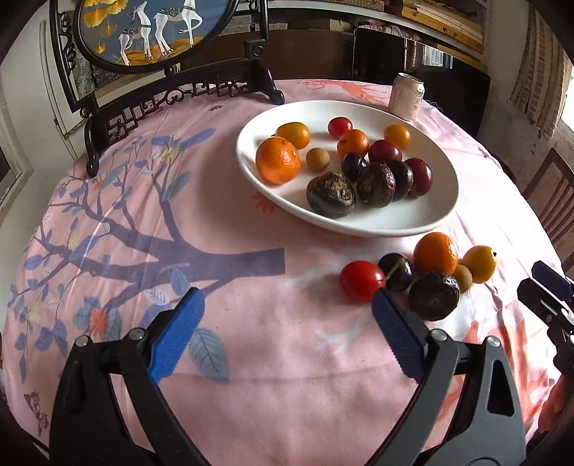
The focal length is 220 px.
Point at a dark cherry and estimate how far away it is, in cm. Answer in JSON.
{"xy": [401, 170], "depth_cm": 17.6}
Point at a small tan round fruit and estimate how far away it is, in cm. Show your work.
Position in the image: (318, 159)
Edges: (305, 160), (329, 160)
Apparent size = 329 - 305 = 24 px
Actual size ~ 2.5 cm
Distance from the camera = focal length * actual size / apparent size = 220 * 2.5 / 24 = 22.9 cm
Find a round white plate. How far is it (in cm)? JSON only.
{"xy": [407, 217], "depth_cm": 18.9}
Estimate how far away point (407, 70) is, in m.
1.707
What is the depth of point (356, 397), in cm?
10.6
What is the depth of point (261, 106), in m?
0.365
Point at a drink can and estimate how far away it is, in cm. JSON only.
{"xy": [407, 93], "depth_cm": 31.0}
